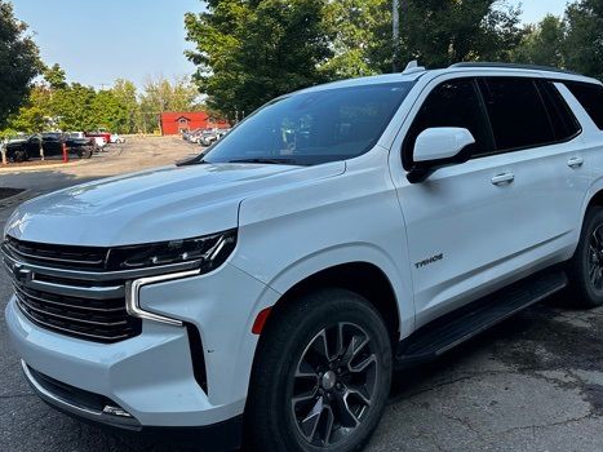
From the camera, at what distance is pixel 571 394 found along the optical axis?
346cm

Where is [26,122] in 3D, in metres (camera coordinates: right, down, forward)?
(-19.90, -7.55, 43.85)

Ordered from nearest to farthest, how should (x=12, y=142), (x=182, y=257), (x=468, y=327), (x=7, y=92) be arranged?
(x=182, y=257) < (x=468, y=327) < (x=7, y=92) < (x=12, y=142)

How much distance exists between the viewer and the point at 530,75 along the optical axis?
4362 mm

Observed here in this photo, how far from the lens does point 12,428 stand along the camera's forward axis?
3.47 metres

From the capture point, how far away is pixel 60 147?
1763 inches

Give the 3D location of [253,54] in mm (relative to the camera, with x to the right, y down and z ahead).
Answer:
(-1438, -5186, 17985)

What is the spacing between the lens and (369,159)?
3.02 metres

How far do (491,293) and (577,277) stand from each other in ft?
4.19

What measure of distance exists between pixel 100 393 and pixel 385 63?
59.7ft

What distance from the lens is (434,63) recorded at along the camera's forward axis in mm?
18467

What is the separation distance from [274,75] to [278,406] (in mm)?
16604

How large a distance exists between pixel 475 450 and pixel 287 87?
15806mm

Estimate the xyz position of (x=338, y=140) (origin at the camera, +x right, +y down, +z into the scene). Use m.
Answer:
(0.22, -0.50, 3.41)

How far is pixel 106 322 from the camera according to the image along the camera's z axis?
2404mm

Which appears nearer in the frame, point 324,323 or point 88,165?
point 324,323

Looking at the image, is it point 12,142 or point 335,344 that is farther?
point 12,142

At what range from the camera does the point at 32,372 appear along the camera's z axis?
2.90 m

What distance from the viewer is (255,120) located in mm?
4397

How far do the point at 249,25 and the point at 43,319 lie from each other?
17.0 metres

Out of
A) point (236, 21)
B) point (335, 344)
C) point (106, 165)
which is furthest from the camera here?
point (106, 165)

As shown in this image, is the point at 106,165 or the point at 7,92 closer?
the point at 7,92

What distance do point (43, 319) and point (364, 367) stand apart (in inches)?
59.3
